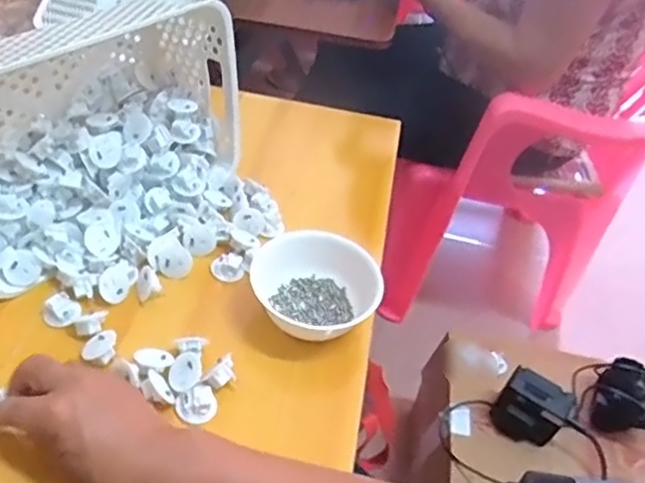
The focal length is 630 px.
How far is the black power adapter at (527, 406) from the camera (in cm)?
80.5
